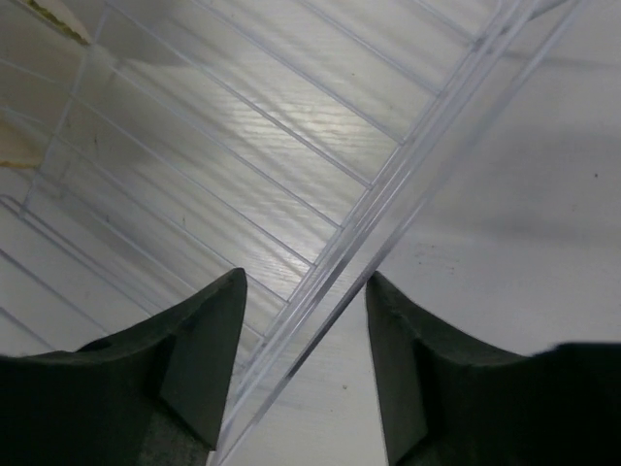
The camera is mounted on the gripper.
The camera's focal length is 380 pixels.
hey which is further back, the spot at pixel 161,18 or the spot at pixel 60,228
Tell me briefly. I think the spot at pixel 60,228.
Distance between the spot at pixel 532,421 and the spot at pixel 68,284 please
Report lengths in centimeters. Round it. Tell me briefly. About 34 centimeters.
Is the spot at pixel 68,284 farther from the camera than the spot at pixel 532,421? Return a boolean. true
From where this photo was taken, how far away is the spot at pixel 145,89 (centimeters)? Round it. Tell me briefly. 25 centimeters, roughly.
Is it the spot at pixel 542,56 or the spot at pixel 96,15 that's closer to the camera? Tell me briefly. The spot at pixel 542,56 is closest.
